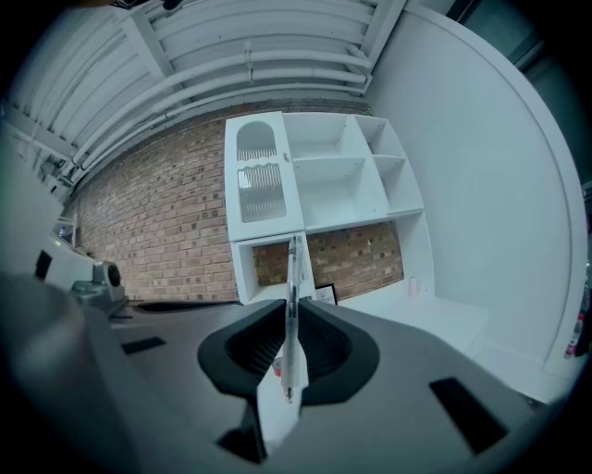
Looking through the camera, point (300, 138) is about 32 in away.
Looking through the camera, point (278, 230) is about 21 in away.
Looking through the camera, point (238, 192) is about 21 in away.
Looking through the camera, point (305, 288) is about 22 in away.
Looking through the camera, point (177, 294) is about 30 in away.
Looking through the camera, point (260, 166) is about 22 in away.
